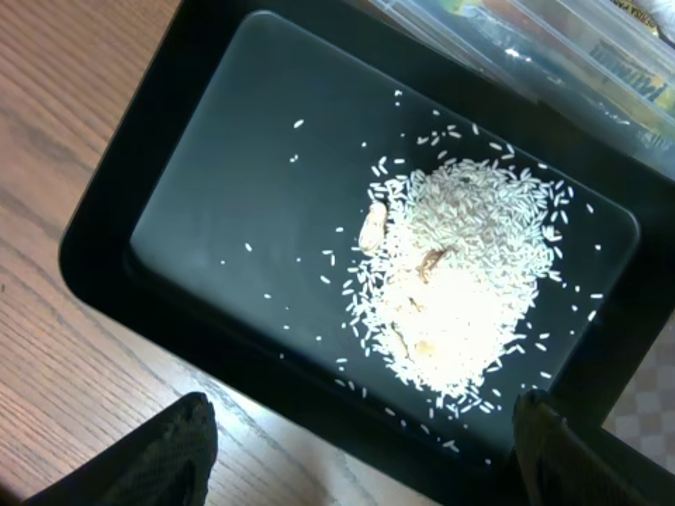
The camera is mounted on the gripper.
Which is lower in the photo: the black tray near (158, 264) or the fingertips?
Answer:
the fingertips
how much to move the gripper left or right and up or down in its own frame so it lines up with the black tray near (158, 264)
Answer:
left by 0.115 m / down by 0.048 m
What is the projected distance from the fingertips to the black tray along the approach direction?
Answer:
0.159 m
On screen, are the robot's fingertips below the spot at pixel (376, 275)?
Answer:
yes
